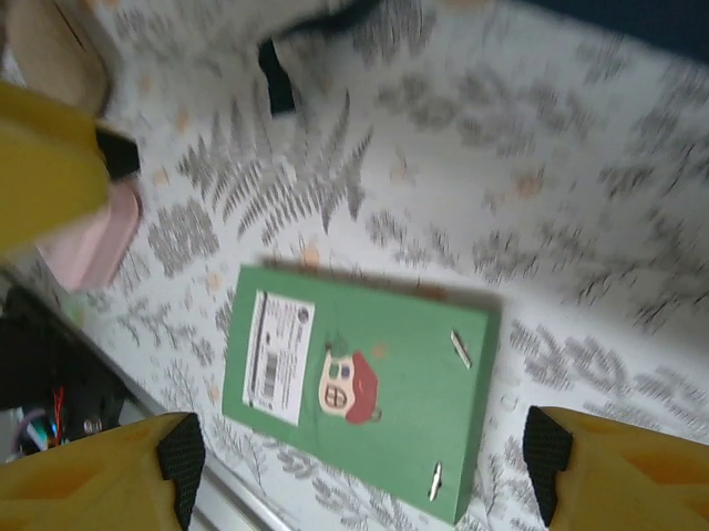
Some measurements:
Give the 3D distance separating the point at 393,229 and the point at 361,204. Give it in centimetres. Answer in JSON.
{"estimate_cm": 2.4}
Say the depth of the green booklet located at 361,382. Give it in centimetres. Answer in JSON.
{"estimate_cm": 20.4}
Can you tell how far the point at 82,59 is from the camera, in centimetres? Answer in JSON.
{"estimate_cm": 33.9}
